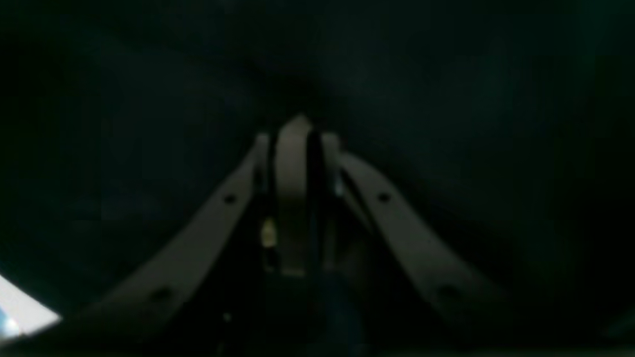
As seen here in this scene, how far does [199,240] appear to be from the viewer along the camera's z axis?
6.7cm

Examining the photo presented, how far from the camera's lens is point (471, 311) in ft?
0.17

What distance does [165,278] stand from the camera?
0.190 ft

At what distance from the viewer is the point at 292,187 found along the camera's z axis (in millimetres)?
92

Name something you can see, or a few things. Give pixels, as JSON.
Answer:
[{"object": "dark cloth", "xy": [474, 92]}]

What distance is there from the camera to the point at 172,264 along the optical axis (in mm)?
61
